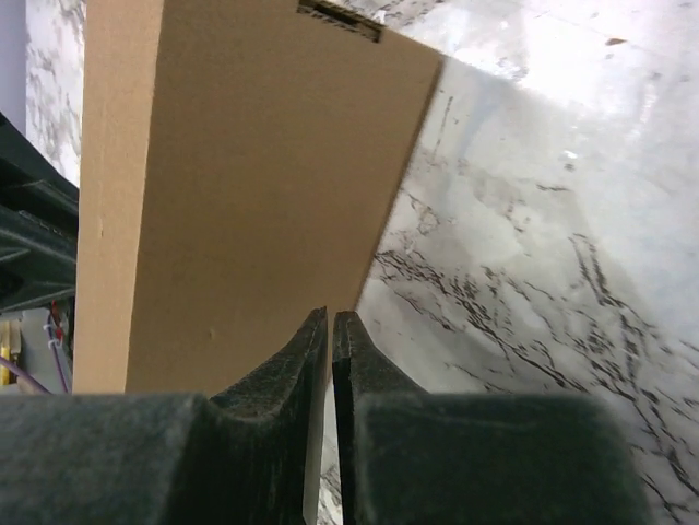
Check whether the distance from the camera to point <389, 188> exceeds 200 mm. No.
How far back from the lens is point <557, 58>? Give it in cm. 12
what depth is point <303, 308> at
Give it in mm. 163
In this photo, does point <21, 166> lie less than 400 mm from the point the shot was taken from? Yes.
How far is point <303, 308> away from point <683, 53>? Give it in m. 0.13
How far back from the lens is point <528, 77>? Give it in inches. 5
